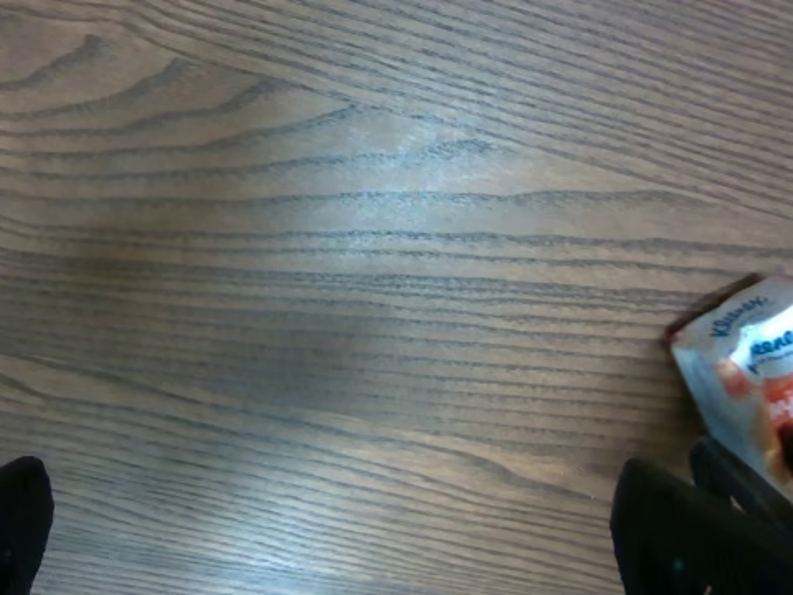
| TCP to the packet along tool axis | 109 mm |
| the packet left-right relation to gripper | Right |
